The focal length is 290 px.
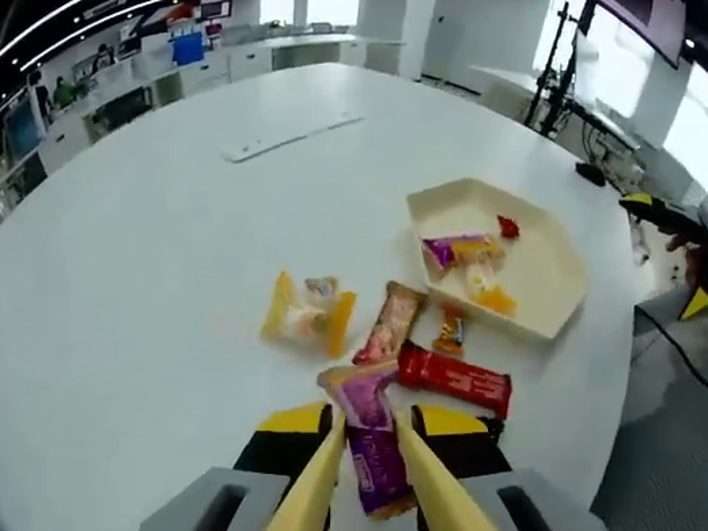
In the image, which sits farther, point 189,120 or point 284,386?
point 189,120

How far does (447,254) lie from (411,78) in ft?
14.989

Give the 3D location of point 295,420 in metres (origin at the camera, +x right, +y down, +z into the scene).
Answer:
(-0.021, 0.053, 0.087)

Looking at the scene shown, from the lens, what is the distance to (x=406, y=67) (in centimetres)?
349.2

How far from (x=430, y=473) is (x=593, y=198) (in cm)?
63.6

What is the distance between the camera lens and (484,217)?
32.3cm

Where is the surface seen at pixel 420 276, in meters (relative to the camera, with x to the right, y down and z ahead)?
(0.062, 0.010, 0.263)

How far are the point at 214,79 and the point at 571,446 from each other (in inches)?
100.06

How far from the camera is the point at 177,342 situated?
20.2 cm

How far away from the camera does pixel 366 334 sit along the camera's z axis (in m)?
0.220

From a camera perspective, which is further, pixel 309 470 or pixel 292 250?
pixel 292 250

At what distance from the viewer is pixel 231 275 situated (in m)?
0.252

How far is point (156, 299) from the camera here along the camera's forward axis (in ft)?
0.748

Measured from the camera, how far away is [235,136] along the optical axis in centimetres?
45.3

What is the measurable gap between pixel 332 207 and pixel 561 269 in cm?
27.6

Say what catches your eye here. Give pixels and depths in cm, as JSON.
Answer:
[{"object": "white table", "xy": [127, 264], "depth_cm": 25.4}, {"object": "beige hexagonal tray", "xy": [555, 258], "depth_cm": 27.7}, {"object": "orange-yellow packet", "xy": [307, 311], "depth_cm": 19.1}, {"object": "red-and-tan packet", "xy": [389, 322], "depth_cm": 21.2}, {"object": "small dark candy", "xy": [450, 329], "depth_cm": 21.5}, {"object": "small red candy", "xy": [507, 227], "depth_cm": 28.8}]

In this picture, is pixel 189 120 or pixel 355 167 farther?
pixel 189 120

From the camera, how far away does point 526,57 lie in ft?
9.299
